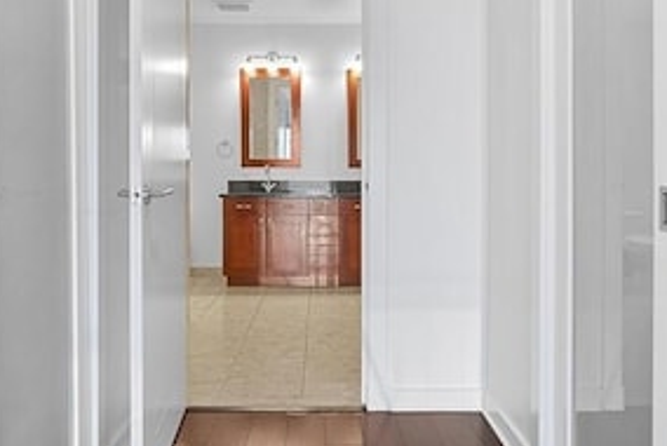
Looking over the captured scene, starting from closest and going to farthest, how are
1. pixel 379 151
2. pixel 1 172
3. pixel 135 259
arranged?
pixel 1 172 < pixel 135 259 < pixel 379 151

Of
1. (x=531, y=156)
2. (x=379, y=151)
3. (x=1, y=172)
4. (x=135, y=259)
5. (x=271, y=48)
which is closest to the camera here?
(x=1, y=172)

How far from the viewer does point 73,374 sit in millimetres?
2458

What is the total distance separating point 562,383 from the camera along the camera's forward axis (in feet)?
8.14

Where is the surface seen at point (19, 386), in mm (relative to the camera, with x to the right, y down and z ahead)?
(-769, 397, 2033)

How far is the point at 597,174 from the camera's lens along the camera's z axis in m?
2.21

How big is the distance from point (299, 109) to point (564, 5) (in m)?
5.92

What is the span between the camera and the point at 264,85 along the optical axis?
820cm

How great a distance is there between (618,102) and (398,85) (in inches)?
56.3

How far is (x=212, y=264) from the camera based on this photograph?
326 inches

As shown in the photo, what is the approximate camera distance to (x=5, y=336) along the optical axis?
194cm

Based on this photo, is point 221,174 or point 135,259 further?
point 221,174

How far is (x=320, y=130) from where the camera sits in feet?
27.2

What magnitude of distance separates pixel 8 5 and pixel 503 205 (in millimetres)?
1891

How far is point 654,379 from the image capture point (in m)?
1.84

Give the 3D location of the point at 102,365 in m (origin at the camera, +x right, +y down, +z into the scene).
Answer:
(-0.75, 0.46, 2.68)

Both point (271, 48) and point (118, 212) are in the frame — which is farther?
point (271, 48)

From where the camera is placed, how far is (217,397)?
369 cm

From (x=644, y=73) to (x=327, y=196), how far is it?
559cm

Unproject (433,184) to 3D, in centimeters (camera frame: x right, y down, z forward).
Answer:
(42, -17, 343)

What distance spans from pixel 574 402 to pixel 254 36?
6.41 meters

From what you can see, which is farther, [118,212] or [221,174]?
[221,174]

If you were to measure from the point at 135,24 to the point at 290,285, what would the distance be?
534 cm
